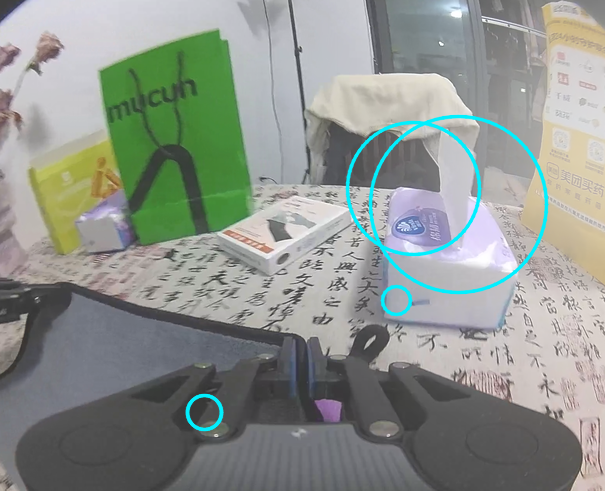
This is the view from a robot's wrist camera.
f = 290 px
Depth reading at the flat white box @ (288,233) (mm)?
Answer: Around 302 mm.
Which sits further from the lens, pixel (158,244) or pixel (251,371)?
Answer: Pixel (158,244).
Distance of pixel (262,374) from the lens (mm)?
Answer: Around 85 mm.
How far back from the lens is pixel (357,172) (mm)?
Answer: Around 1196 mm.
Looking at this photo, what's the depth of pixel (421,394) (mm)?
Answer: Around 64 mm.
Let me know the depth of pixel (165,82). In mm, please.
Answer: Around 281 mm.
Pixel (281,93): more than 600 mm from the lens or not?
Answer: Yes.
